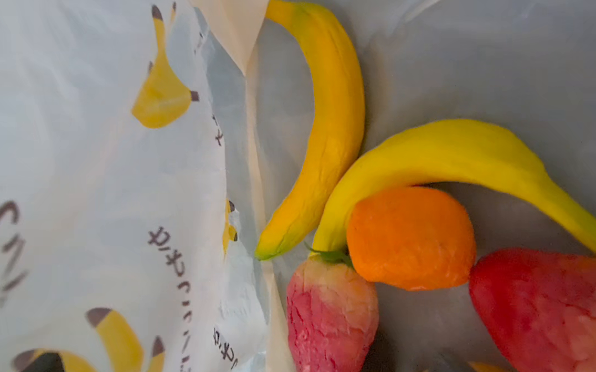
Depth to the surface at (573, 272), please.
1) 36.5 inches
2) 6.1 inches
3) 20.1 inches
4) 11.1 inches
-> 2
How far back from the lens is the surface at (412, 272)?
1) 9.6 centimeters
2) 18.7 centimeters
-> 2
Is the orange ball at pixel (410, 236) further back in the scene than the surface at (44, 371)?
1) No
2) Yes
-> 2
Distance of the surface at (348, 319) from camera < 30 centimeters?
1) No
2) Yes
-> 2
